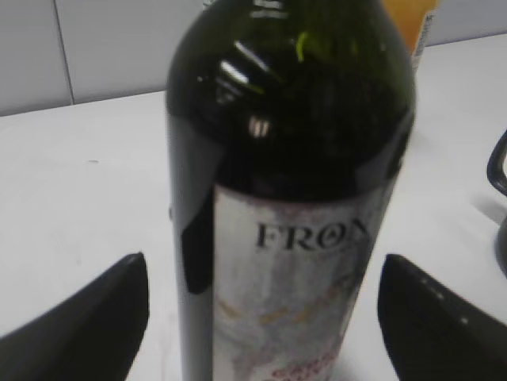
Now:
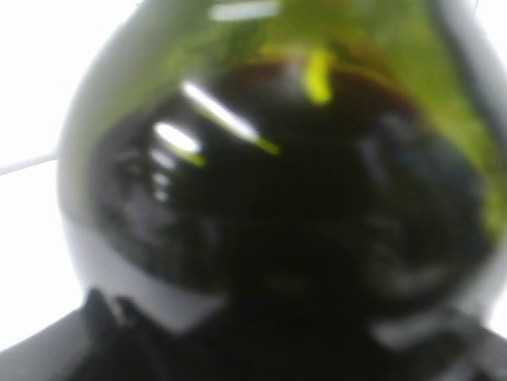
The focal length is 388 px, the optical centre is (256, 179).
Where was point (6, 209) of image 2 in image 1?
[84, 131]
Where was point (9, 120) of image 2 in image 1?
[89, 60]
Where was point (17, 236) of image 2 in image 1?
[92, 151]
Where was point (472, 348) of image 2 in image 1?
on the gripper
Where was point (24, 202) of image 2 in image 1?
[98, 128]
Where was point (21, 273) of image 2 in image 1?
[95, 178]
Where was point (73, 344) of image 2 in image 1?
on the gripper
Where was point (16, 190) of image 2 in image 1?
[92, 117]
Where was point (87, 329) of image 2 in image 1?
on the gripper
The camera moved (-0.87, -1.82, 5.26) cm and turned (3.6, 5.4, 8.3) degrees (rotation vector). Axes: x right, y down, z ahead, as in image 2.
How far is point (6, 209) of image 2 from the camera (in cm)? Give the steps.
Same point in image 1: (84, 131)
Lens distortion: small
With the camera's turn undone = (84, 131) rotated by (-3.6, -5.4, -8.3) degrees = (35, 183)
Shift in x = 35 - 6 = 29 px
Pixels from centre = 35 - 256 = -221 px
Depth = (focal length × move right - pixels from centre × move ahead) / shift = (388 × (-0.87) - (-221) × 5.26) / 29 = (-337.56 - (-1162.46)) / 29 = 824.9 / 29 = 28.4 cm
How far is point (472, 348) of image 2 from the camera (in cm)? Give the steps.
Same point in image 1: it moves with the camera, so can't triangulate
Depth by eye ≈ 7.3 cm
